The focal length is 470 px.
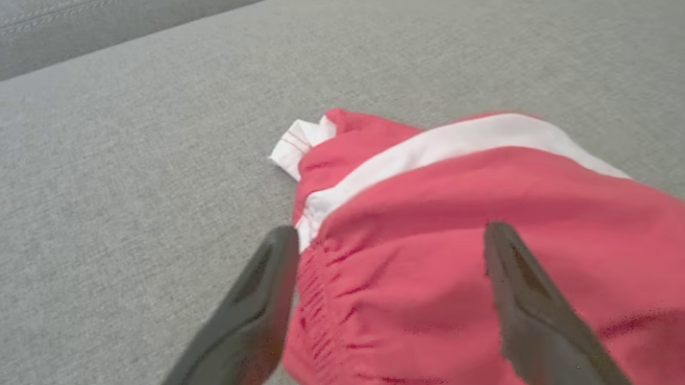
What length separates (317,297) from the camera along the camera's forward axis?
146mm

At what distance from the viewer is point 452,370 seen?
11.7 centimetres

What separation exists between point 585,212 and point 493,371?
53 millimetres

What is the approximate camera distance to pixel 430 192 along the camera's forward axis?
0.453ft

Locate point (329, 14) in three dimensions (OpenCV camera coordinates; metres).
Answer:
(-0.009, -0.123, 0.329)

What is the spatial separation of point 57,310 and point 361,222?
0.430ft

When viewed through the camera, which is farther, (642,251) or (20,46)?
(20,46)

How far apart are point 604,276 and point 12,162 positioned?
0.889 ft

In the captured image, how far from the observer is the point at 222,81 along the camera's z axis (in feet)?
0.923

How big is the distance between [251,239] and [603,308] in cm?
13.9

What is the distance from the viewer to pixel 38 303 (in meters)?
0.193

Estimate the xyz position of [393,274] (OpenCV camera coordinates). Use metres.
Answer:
(0.015, 0.024, 0.135)

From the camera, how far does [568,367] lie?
0.220 ft

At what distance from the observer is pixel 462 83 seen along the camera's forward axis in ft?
0.859

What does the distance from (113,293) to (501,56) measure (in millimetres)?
239

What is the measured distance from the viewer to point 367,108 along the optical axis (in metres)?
0.252

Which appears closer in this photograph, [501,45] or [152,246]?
[152,246]

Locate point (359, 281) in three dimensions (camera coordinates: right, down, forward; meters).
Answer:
(0.005, 0.026, 0.137)

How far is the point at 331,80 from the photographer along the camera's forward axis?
0.889 feet

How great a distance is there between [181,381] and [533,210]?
0.345 ft

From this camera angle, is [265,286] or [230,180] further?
[230,180]

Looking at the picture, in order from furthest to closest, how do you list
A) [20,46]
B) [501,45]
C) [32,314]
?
[20,46]
[501,45]
[32,314]

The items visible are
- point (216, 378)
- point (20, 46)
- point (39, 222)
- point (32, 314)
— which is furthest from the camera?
point (20, 46)
